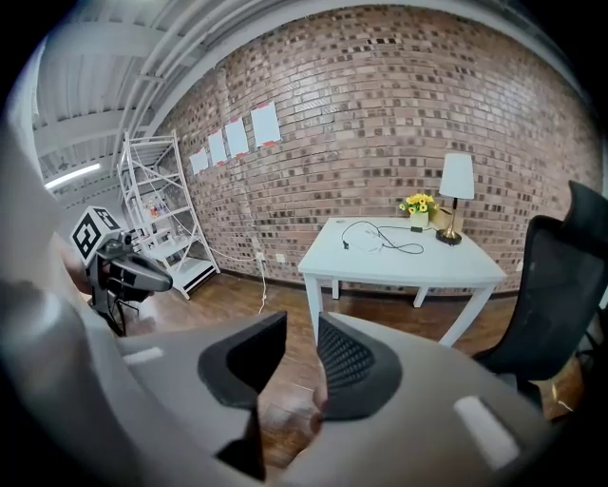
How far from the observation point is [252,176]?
3.516 feet

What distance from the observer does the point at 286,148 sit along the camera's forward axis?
888mm

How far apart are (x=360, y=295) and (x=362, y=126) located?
129.4 cm

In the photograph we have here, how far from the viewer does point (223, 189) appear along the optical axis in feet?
4.036

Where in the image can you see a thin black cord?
(391, 242)

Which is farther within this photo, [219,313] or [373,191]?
[219,313]

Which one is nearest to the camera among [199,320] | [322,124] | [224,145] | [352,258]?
[352,258]

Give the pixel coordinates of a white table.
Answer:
(457, 264)

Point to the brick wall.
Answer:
(380, 104)

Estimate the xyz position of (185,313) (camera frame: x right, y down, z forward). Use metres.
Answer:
(-1.314, 0.801, 1.212)

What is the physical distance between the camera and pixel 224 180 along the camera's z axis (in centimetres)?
117.8

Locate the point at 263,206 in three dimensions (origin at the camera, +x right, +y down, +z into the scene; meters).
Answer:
(-0.343, -0.291, 1.164)

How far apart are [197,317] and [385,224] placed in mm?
1856

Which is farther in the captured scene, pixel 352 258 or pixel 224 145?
pixel 224 145

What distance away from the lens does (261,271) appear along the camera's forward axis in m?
1.534

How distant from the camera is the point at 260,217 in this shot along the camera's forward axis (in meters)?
1.221

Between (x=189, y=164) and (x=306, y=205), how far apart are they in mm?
1469

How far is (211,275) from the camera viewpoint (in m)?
1.779

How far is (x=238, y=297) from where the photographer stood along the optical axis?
1.419 meters

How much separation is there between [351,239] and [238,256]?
4.527 feet

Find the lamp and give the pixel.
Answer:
(457, 177)
